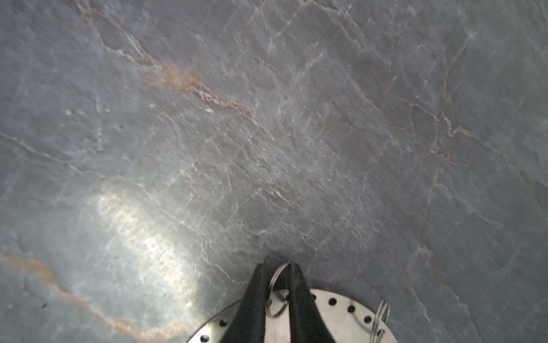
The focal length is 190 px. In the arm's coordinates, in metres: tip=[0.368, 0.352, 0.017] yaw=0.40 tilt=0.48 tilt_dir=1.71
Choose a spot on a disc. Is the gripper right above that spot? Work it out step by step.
Disc: pixel (334, 321)
Where the gripper would land: (273, 270)
Offset right in the image ≈ 0.033 m
Offset up in the image ≈ -0.026 m
Image right, in the arm's axes = (cos(yaw), sin(yaw)) = (cos(0.40), sin(0.40)) = (0.921, 0.389)
Image up, in the arm's axes = (-sin(yaw), cos(yaw)) = (-0.389, 0.921)
Move = offset right × image right + offset up × image up = 0.033 × (0.921, 0.389) + (-0.026) × (-0.389, 0.921) = (0.041, -0.011) m
Target = tip + move = (0.368, 0.352) + (0.041, -0.011) = (0.409, 0.341) m
Distance to move = √(0.041² + (-0.011)²) = 0.042 m
Lined up (within 0.02 m)? 0.042 ≥ 0.02, so no
